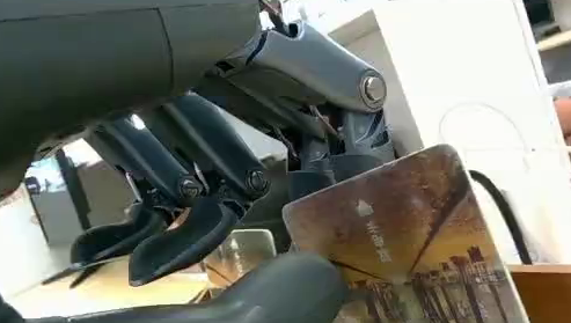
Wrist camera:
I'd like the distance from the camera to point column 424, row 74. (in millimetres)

Roughly 395 mm from the viewpoint.

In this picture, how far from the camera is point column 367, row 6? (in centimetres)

Close to 38.2 cm.

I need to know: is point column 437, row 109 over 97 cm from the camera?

Nope.

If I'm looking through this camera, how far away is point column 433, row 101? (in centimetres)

Maybe 39.7 cm.

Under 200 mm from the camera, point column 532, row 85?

Nope.

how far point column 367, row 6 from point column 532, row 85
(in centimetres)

Estimated: 20.5 cm.

